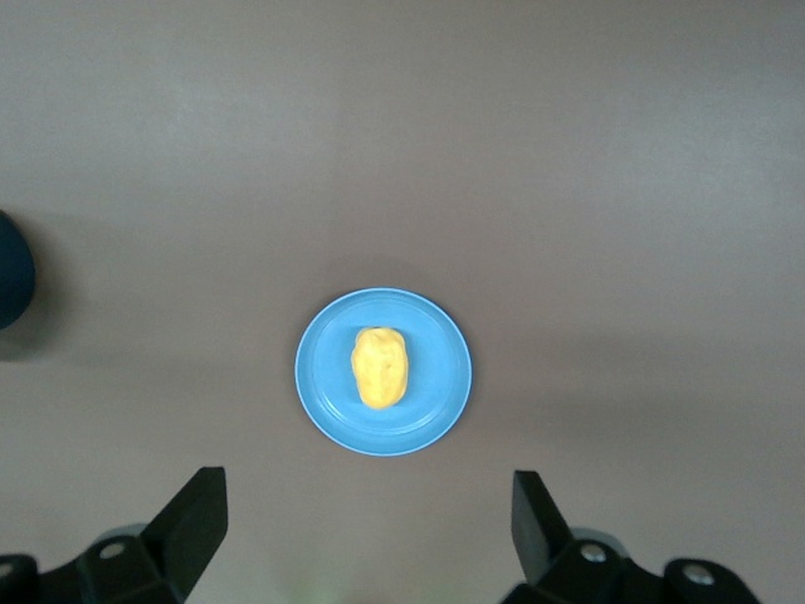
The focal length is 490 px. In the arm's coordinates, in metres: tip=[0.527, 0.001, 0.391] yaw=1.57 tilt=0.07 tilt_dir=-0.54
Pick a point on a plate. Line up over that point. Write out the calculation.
Plate: at (404, 428)
Spot straight below the gripper: (404, 297)
Error right in the image ≈ -0.003 m
Error up in the image ≈ -0.160 m
Image right, in the arm's axes = (cos(yaw), sin(yaw)) = (cos(1.57), sin(1.57)) = (0.001, 1.000)
Image up, in the arm's axes = (-sin(yaw), cos(yaw)) = (-1.000, 0.001)
Move = error right × image right + error up × image up = -0.003 × (0.001, 1.000) + (-0.160) × (-1.000, 0.001) = (0.160, -0.003) m
Goal = tip + move = (0.527, 0.001) + (0.160, -0.003) = (0.687, -0.002) m
Distance to move = √(0.160² + (-0.003)²) = 0.160 m
Lined up before the move (within 0.02 m)? 0.160 ≥ 0.02, so no
